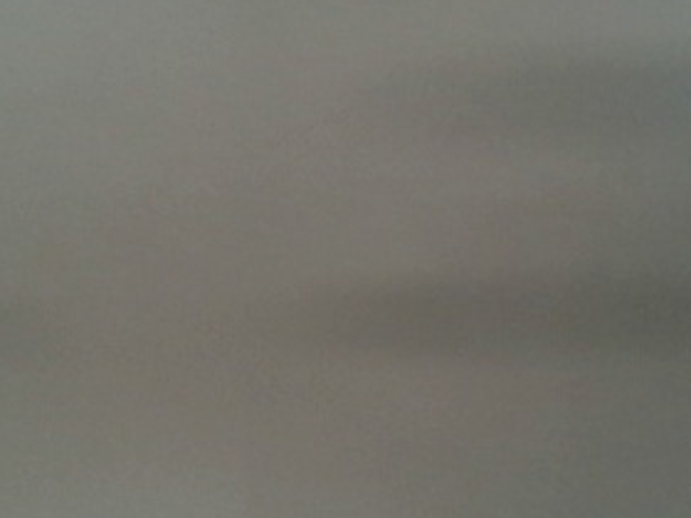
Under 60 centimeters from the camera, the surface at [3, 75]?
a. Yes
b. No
a. Yes

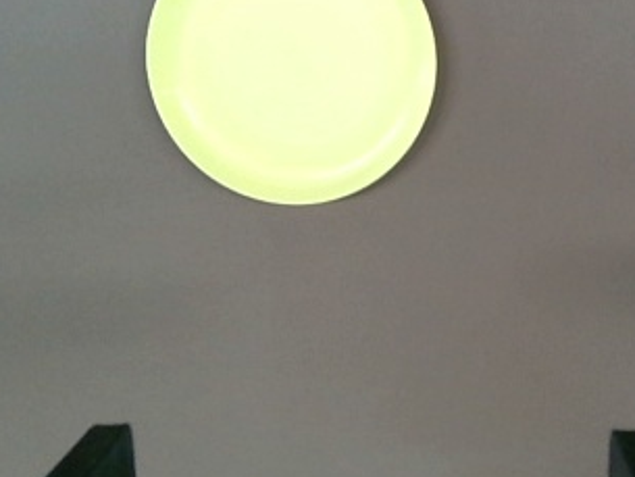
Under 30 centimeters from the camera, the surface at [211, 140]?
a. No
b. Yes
a. No

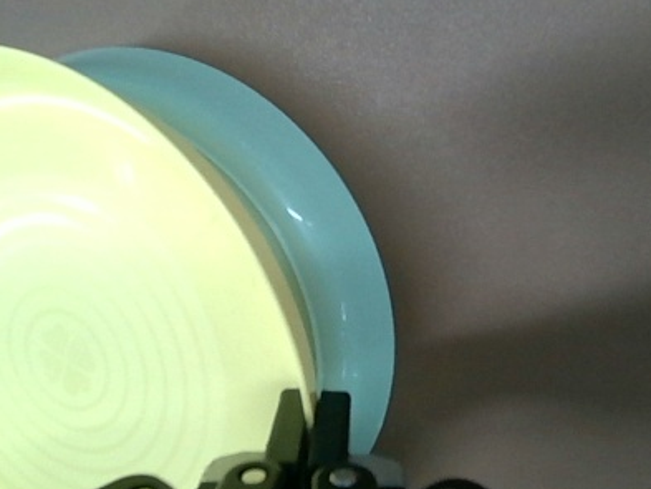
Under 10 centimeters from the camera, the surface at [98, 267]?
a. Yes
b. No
b. No

